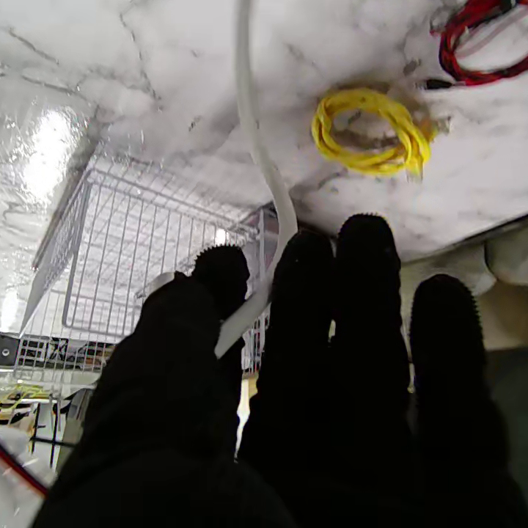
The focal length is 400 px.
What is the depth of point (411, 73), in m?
0.279
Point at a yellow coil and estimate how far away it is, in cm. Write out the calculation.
Position in the image: (409, 155)
Endpoints: (315, 114), (430, 152)
Apparent size = sqrt((430 - 315)**2 + (152 - 114)**2) = 121 px
Physical size ~ 9.4 cm
Distance = focal length * physical size / apparent size = 400 * 9.4 / 121 = 31.1 cm
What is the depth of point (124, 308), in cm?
75.7
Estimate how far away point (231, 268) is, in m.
0.121
